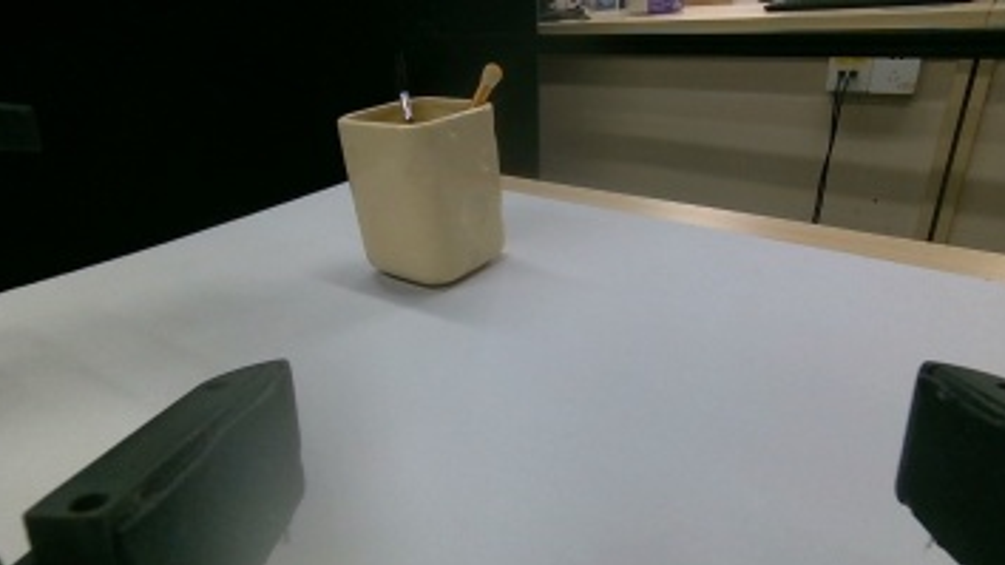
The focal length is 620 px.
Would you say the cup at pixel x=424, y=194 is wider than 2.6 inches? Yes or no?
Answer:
yes
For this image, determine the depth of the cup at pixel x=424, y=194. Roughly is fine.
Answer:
15 inches
